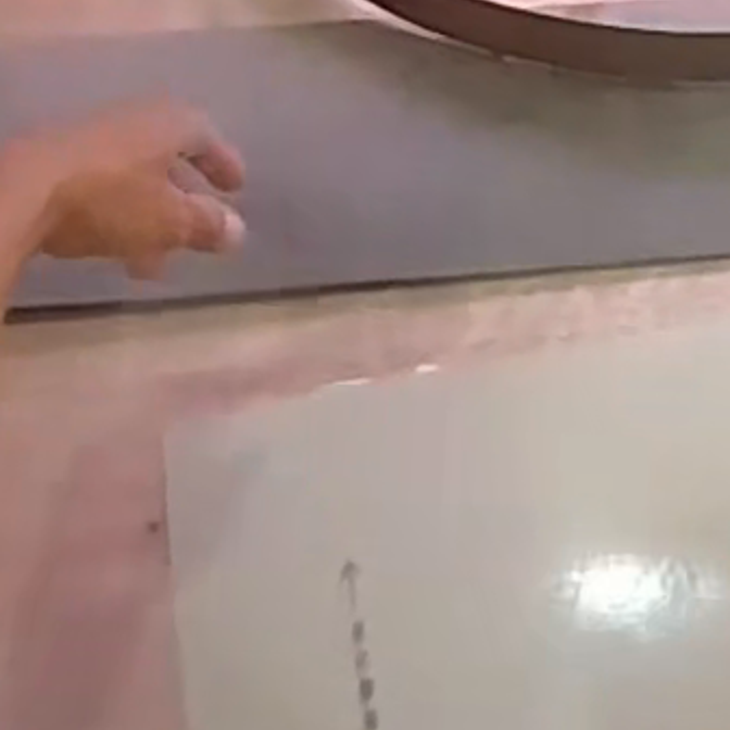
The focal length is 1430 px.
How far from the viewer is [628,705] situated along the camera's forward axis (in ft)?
2.361

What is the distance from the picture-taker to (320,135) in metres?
0.839

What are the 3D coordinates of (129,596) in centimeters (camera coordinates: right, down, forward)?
(-11.9, 11.7, 76.7)

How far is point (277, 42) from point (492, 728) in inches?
16.28

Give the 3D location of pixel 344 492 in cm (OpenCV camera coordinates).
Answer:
(-1.0, 6.5, 76.3)

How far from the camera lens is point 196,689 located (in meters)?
0.721

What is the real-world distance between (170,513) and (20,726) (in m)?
0.123

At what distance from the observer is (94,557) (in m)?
0.768

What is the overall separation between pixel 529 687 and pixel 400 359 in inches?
7.33

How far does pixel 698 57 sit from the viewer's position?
2.687 feet

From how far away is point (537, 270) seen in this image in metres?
0.815

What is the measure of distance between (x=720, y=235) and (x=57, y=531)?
1.301 feet

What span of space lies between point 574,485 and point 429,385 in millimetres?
95

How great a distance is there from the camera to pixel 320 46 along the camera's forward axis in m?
0.862

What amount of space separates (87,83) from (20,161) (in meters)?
0.416

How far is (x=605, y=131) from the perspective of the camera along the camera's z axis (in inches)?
32.57

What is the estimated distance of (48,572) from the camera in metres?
0.762

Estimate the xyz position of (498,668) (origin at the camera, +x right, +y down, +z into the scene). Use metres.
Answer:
(0.068, 0.150, 0.733)
